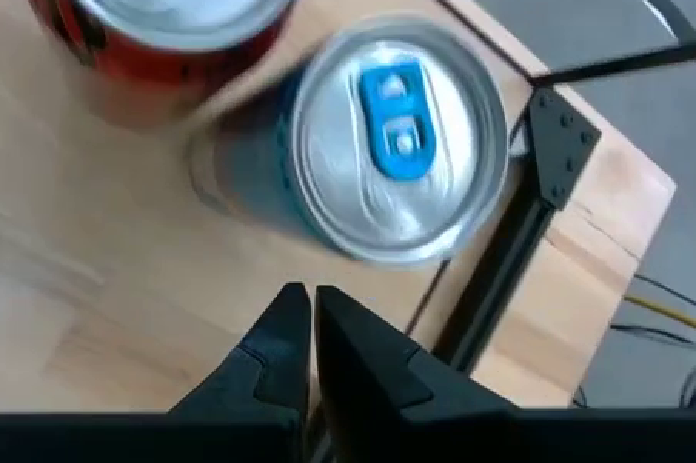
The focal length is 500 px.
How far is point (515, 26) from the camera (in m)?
1.29
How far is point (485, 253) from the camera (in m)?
0.32
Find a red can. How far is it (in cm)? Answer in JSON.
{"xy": [165, 19], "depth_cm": 9.9}
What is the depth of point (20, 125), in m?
0.20
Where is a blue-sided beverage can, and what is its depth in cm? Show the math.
Pixel: (354, 160)
Endpoints: (296, 68), (432, 258)
Span in pixels = √((432 - 296)² + (258 - 68)²) = 234 px
True span ≈ 5.1 cm
Distance = focal length × true span / span in pixels = 500 × 5.1 / 234 = 10.9 cm
